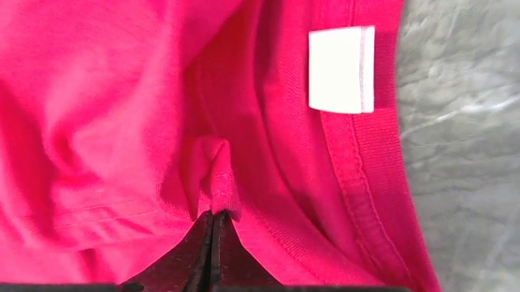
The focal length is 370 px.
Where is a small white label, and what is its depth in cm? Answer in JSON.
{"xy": [342, 52], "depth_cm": 11.7}
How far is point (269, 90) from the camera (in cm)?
14.1
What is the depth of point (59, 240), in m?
0.189
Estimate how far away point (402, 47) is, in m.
0.125
